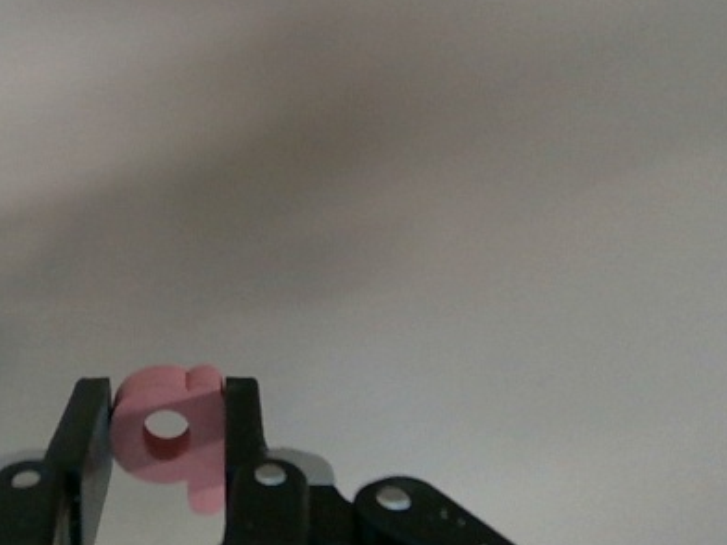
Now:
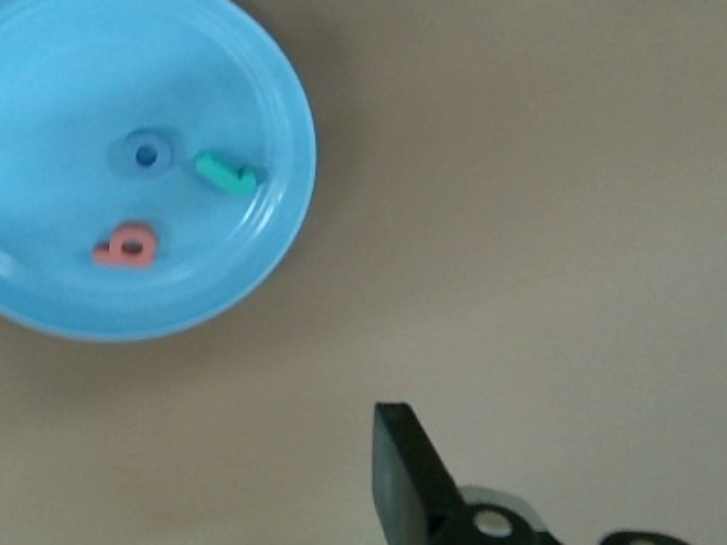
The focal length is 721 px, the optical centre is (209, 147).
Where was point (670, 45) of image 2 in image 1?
[450, 102]
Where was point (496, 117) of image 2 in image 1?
[179, 222]
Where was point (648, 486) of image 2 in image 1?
out of view
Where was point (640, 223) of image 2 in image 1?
[452, 367]
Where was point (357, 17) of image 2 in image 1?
out of view
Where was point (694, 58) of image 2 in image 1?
[495, 121]
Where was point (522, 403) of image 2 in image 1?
out of view
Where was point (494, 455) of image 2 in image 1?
out of view
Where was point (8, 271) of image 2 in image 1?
out of view
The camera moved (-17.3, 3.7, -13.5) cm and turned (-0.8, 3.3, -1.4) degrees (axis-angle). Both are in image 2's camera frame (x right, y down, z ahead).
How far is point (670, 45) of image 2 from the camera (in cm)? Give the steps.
In image 1: (450, 102)
Lens distortion: small
Corrected for the turn = (450, 102) rotated by (0.8, -3.3, 1.4) degrees = (406, 98)
Disparity in x = 406 - 670 = -264 px
Pixels from centre = 406 - 209 = 197 px
Depth = (focal length * move right - pixels from centre * move ahead) / disparity = (721 * (-17.3) - 197 * (-13.5)) / (-264) = (-12473.3 - (-2659.5)) / (-264) = -9813.8 / (-264) = 37.2 cm
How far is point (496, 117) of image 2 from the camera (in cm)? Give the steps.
In image 1: (179, 222)
Lens distortion: small
Corrected for the turn = (179, 222) rotated by (0.8, -3.3, 1.4) degrees = (136, 211)
Disparity in x = 136 - 496 = -360 px
Pixels from centre = 136 - 209 = -73 px
Depth = (focal length * move right - pixels from centre * move ahead) / disparity = (721 * (-17.3) - (-73) * (-13.5)) / (-360) = (-12473.3 - 985.5) / (-360) = -13458.8 / (-360) = 37.4 cm
